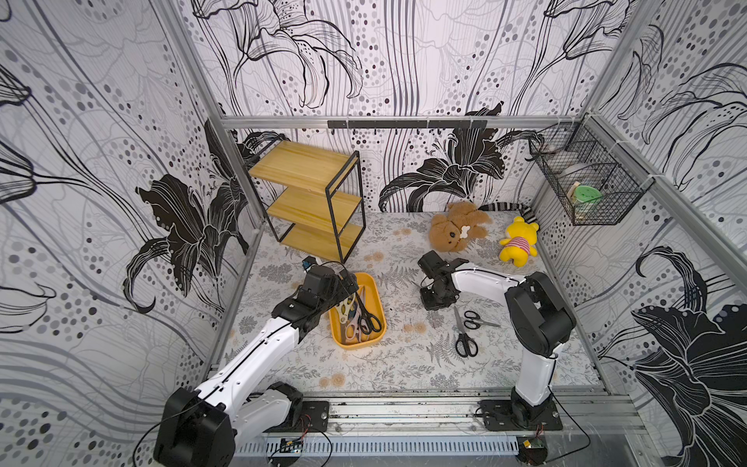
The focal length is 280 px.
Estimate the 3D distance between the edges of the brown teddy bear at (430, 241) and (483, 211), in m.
0.231
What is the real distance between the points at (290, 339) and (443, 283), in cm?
38.1
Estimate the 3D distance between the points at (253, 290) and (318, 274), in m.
0.517
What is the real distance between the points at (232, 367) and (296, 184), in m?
0.522
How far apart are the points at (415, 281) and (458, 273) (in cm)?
35.3
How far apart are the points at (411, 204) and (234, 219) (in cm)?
71.0
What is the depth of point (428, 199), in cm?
122.6
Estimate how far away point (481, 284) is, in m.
0.616
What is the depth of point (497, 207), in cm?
123.6
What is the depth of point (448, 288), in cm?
73.0
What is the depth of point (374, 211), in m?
1.270
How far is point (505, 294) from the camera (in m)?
0.529
